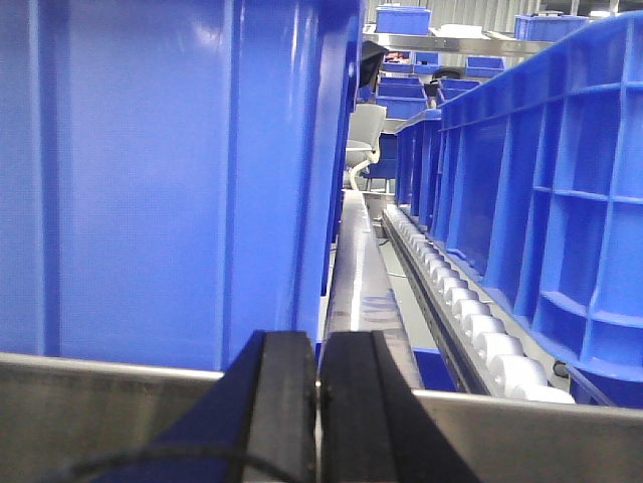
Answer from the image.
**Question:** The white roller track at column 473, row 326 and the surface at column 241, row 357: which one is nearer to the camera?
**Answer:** the surface at column 241, row 357

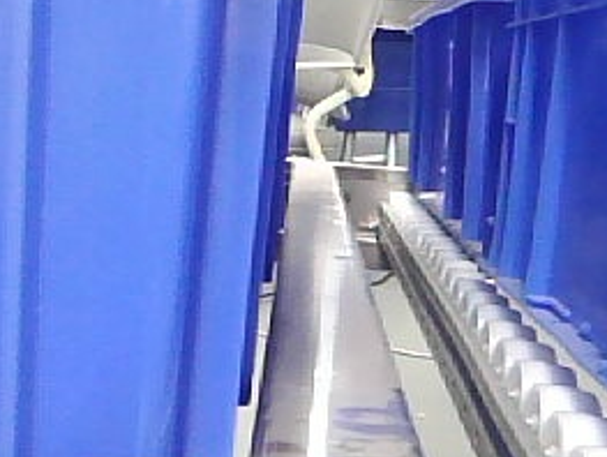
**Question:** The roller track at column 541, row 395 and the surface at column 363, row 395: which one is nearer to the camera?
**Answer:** the surface at column 363, row 395

